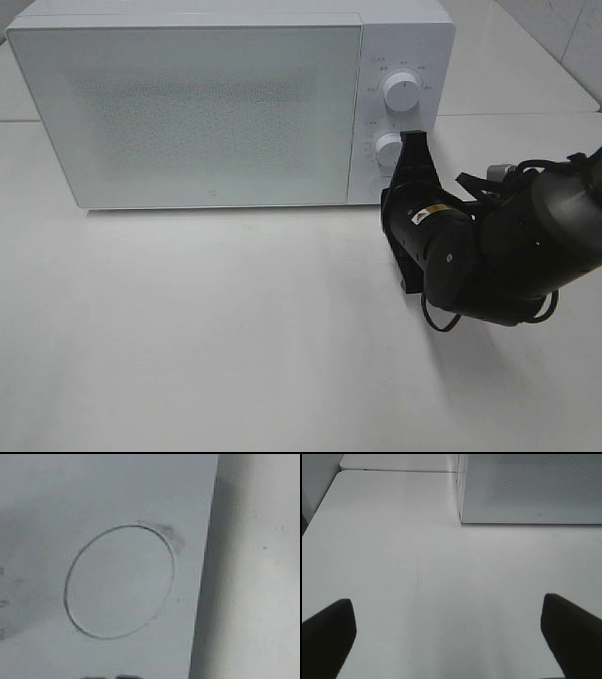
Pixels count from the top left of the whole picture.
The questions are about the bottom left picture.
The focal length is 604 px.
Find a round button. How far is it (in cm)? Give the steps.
Location: (119, 582)
Endpoints: (68, 616), (171, 547)
Span in pixels = √((171 − 68)² + (616 − 547)²) = 124 px
Physical span ≈ 3.8 cm
Depth = focal length × physical span / span in pixels = 604 × 3.8 / 124 = 18.5 cm
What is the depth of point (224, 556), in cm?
20.7
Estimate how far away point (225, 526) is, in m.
0.20
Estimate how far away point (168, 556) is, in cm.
18.9
